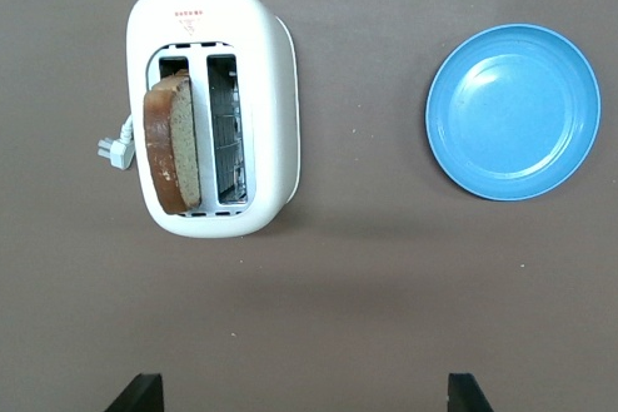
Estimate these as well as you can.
<question>If the picture were reflected across its vertical centre line, is the slice at 170,142 then to the left or right of the toaster at 270,97?</question>
<answer>right</answer>
<question>Suppose the picture is spun 180°: on which side of the toaster at 270,97 does the slice at 170,142 land, right or left?</question>
<answer>right</answer>
